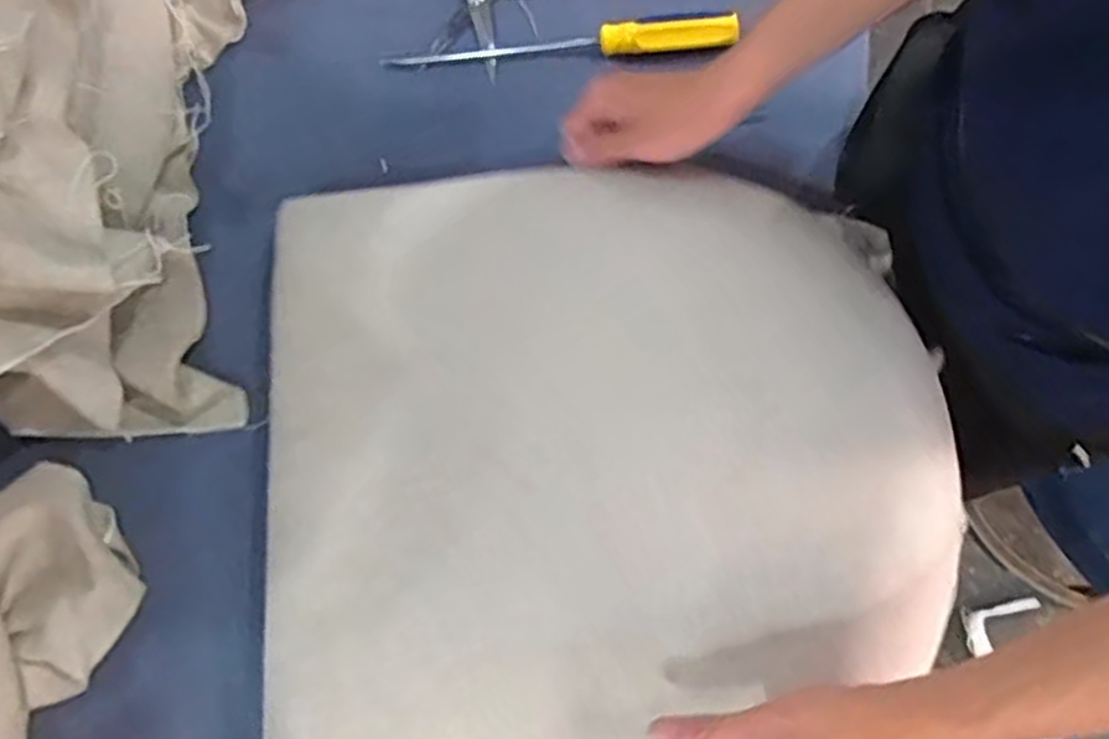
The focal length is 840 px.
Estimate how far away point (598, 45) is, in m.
0.68
